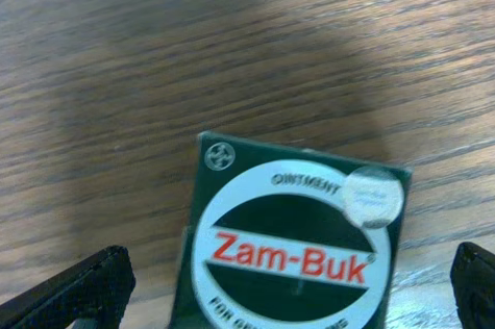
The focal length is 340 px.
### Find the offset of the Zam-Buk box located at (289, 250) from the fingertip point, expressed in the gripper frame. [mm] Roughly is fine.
2 mm right / 4 mm up / 1 mm forward

